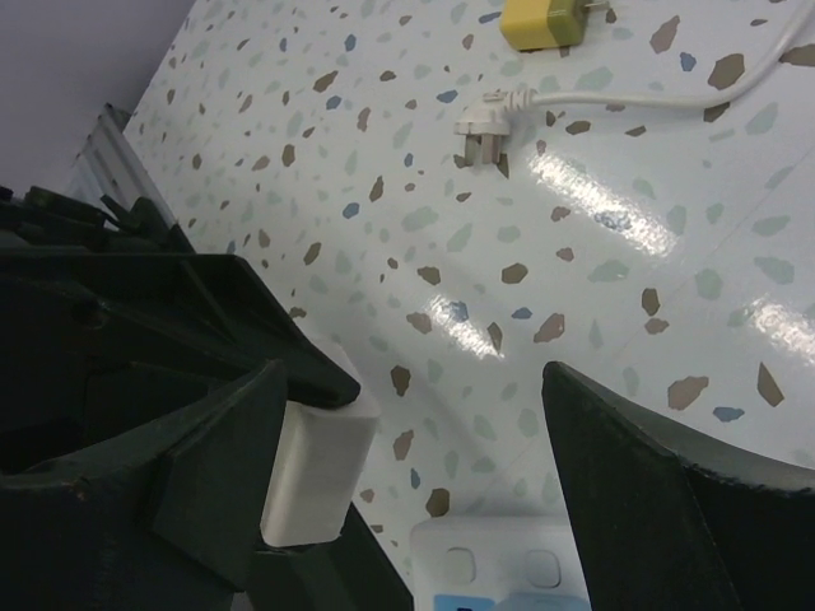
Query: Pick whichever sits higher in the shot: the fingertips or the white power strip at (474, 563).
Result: The fingertips.
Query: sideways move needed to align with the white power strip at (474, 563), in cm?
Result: Right 2.9 cm.
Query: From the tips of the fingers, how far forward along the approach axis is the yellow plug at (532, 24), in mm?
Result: About 226 mm.
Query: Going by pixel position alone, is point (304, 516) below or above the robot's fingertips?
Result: Below.
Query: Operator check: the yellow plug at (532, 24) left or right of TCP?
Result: Right.
